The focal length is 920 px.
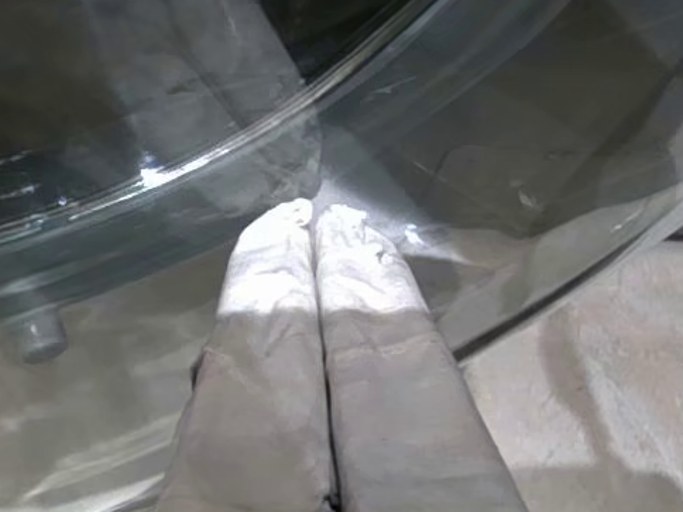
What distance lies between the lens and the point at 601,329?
0.774 m

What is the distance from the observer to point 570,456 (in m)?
0.726

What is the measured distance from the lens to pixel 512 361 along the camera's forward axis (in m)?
0.752

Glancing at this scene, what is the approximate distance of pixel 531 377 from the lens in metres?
0.748

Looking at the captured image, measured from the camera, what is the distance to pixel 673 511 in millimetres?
718
